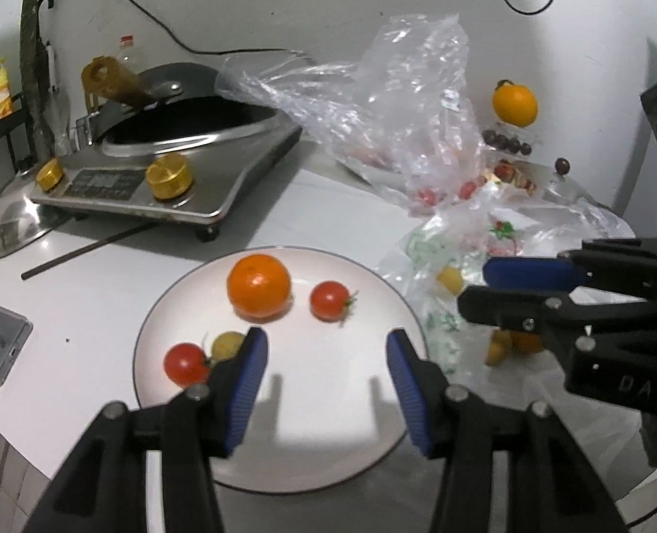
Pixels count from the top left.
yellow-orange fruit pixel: (x=514, y=103)
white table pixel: (x=98, y=298)
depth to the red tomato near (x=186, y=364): 0.149 m
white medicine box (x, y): Not visible
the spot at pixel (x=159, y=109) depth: 0.325 m
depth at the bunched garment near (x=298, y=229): Not in the image
